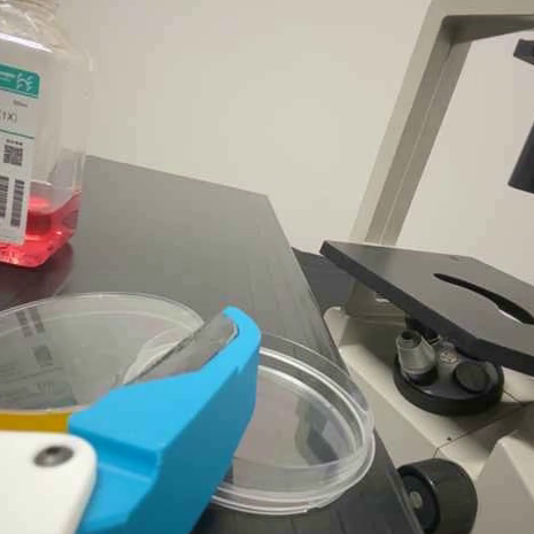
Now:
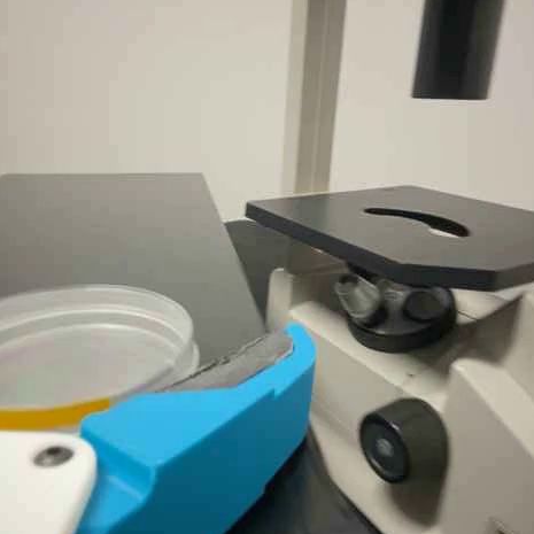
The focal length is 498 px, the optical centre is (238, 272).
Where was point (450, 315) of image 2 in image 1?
[497, 392]
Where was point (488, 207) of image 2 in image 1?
out of view
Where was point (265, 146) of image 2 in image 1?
[323, 179]
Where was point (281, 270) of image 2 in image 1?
[338, 309]
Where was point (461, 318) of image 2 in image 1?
[504, 397]
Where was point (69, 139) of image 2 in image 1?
[141, 130]
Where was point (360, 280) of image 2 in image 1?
[421, 339]
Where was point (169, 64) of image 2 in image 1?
[252, 83]
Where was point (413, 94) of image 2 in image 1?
[511, 183]
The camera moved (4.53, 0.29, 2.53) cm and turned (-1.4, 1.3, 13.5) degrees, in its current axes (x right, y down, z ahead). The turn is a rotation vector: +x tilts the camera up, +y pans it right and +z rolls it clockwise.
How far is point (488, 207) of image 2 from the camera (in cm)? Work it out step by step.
Same point in image 1: out of view, so can't triangulate
Depth by eye ~ 37.6 cm
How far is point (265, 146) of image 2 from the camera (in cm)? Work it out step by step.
Same point in image 1: (323, 179)
Lens distortion: small
With the camera's turn undone = (323, 179) rotated by (1.4, -1.3, -13.5) degrees = (286, 151)
Disparity in x = 286 - 265 = 21 px
Pixels from centre = 286 - 238 = 48 px
Depth = (focal length * move right - pixels from centre * move ahead) / disparity = (498 * 4.53 - 48 * 2.53) / 21 = (2255.94 - 121.44) / 21 = 2134.5 / 21 = 101.6 cm
